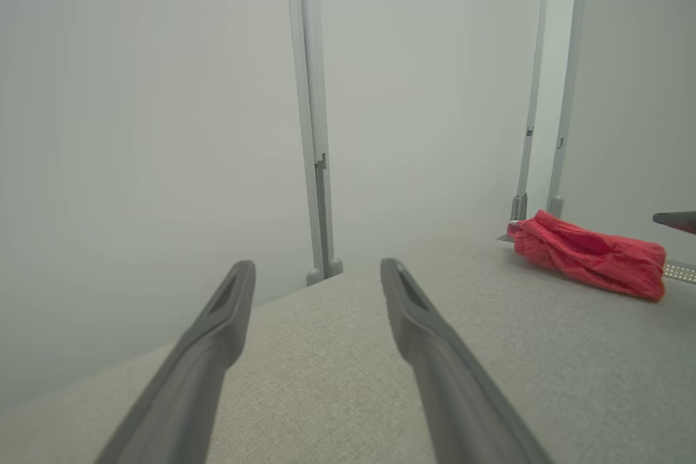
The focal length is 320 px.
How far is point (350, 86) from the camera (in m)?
0.693
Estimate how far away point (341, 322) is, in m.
0.313
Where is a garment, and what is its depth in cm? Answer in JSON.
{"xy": [588, 254], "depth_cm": 33.9}
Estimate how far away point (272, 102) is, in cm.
59.8
